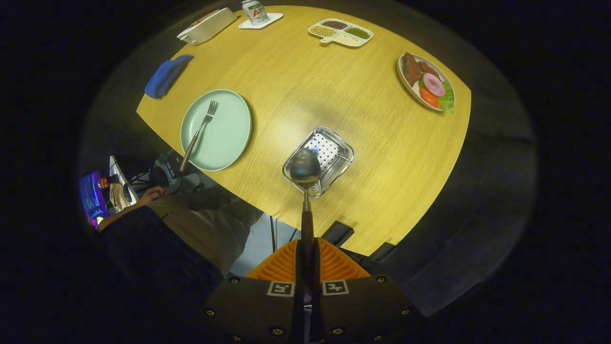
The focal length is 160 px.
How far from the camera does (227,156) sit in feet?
1.036

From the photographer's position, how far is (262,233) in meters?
1.182

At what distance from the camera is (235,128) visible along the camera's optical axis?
1.000 feet

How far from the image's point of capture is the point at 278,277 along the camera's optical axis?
0.257 ft

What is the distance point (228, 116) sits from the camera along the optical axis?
29.8 centimetres

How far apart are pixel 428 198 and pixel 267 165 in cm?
42.4

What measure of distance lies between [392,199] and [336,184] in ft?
0.484

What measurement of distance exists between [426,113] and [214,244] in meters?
0.711

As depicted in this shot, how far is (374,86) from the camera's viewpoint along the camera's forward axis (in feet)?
0.928

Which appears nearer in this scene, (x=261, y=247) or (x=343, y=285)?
(x=343, y=285)

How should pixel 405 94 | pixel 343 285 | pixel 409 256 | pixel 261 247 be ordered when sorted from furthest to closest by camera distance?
1. pixel 261 247
2. pixel 409 256
3. pixel 405 94
4. pixel 343 285

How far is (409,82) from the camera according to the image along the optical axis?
24.9cm

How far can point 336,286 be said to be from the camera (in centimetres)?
6.4

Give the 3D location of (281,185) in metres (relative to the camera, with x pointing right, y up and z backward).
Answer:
(-0.060, -0.017, -0.338)

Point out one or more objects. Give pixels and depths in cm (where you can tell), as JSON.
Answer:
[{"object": "blue cloth", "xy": [165, 76]}, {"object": "white box", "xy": [207, 25]}, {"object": "spoon", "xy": [306, 191]}, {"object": "coaster", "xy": [272, 18]}, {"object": "wire cutlery holder", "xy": [344, 157]}, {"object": "round wooden table", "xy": [310, 96], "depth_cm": 29.5}]

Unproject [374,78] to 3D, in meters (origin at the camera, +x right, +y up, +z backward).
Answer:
(0.157, 0.274, -0.277)

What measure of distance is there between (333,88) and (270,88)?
0.140 metres

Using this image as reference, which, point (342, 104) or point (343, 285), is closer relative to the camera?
point (343, 285)
